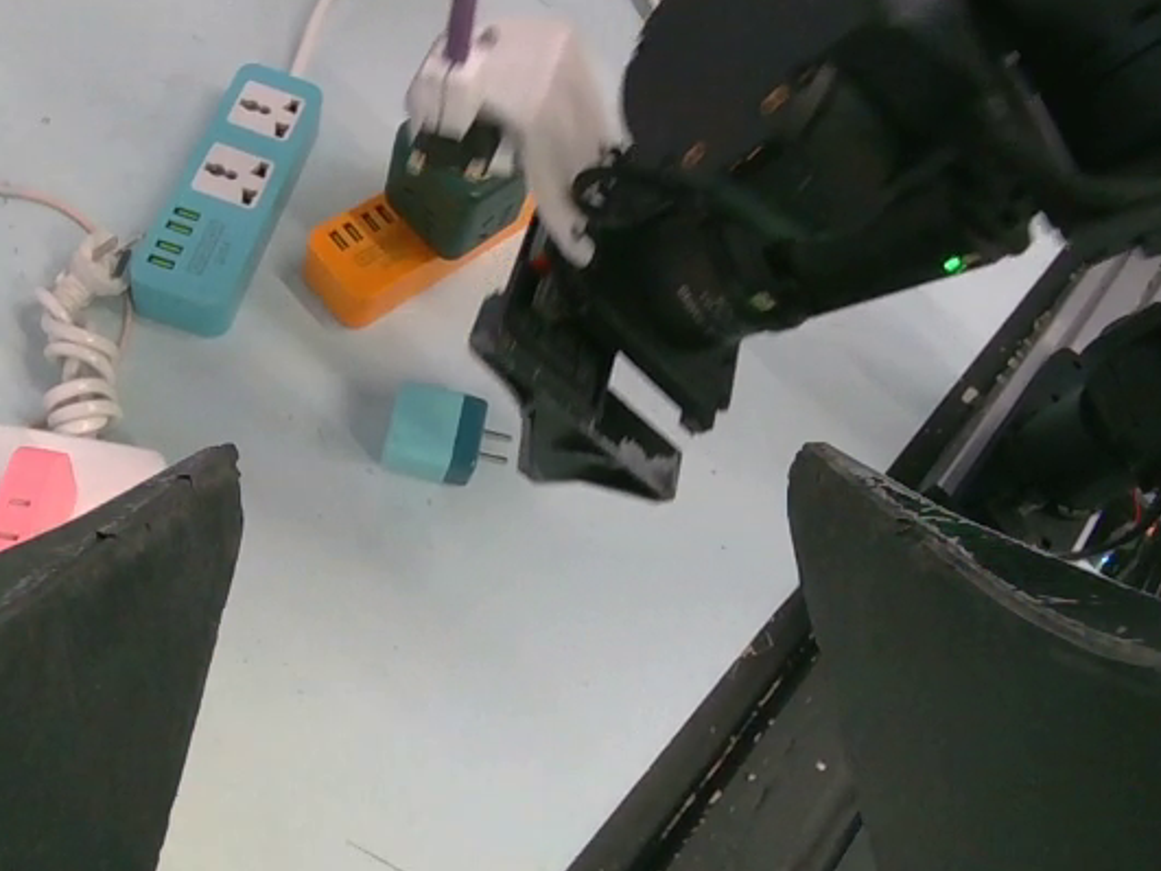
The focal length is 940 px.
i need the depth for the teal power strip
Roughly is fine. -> 19 inches
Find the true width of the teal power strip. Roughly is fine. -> 2 inches
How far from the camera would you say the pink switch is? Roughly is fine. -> 13 inches
